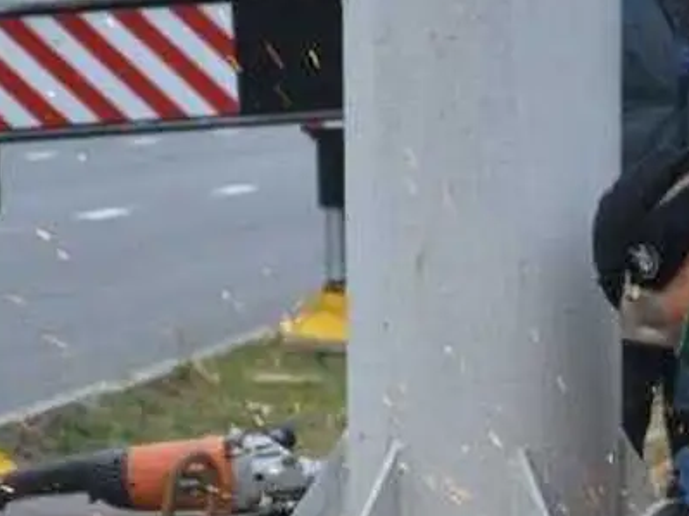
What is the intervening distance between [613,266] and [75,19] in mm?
5729

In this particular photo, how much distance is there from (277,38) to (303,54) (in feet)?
0.26

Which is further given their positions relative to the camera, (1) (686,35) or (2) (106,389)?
(2) (106,389)

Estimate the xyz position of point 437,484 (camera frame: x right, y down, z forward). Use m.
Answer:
(0.16, 0.38, 11.28)

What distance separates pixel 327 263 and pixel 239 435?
10.4 meters

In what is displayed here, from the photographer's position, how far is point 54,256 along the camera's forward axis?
36633 millimetres

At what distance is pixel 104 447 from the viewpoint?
18898mm

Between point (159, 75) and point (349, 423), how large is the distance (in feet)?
15.5

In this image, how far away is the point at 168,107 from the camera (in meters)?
16.3

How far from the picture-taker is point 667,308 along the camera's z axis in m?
10.5

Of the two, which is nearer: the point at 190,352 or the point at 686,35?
the point at 686,35

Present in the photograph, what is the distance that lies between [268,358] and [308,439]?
4.71m

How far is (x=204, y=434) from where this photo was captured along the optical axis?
64.0ft

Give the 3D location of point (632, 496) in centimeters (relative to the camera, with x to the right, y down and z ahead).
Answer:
(50, 41, 1159)

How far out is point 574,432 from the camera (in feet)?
37.3

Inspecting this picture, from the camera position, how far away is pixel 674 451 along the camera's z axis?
12.3 m

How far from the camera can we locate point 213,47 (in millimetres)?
16233

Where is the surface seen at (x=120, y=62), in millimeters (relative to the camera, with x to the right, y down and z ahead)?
(-543, -472, 16250)

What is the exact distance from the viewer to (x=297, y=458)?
1497cm

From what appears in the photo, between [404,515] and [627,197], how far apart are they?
0.98 meters
